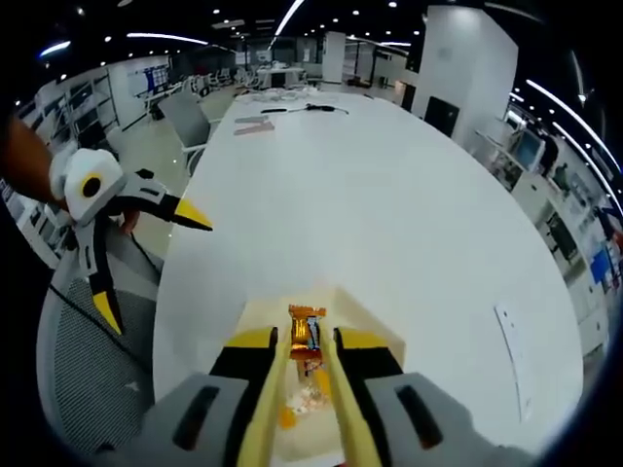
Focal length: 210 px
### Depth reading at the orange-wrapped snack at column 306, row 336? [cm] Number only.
12.5

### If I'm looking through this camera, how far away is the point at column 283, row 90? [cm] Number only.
107.2

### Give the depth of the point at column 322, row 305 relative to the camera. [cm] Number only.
25.2

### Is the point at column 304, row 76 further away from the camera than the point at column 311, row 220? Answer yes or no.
yes

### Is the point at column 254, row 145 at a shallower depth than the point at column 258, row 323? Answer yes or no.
no

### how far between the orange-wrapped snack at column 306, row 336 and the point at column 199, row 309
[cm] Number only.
19.9

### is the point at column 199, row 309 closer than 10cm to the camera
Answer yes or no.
no

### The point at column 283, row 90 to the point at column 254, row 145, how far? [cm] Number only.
84.7

